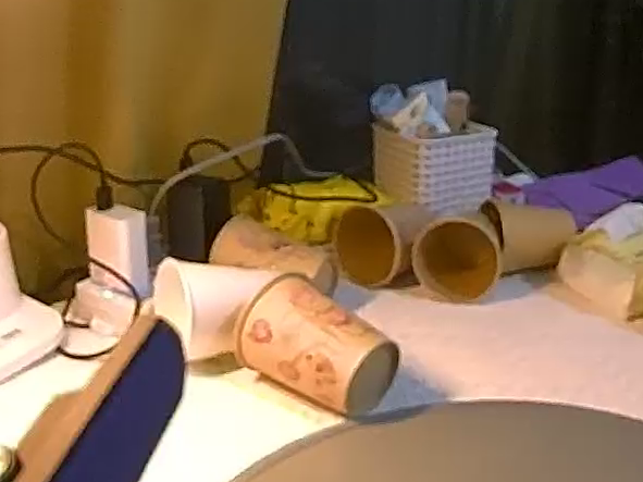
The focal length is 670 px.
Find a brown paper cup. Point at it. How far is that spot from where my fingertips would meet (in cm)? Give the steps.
Where the fingertips would meet: pixel (420, 324), depth ≈ 13.1 cm
Brown paper cup: pixel (296, 336), depth ≈ 37.8 cm
Ahead = object depth - fingertip depth = 37.8 - 13.1 = 24.7 cm
Right of the fingertips ≈ -7.3 cm
Down from the fingertips ≈ 7.5 cm
Total distance = sqrt(ahead^2 + right^2 + down^2) = sqrt(24.7^2 + (-7.3)^2 + 7.5^2) = 26.8 cm
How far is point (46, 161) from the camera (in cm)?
42.9
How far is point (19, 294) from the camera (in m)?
0.42
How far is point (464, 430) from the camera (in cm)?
36.8
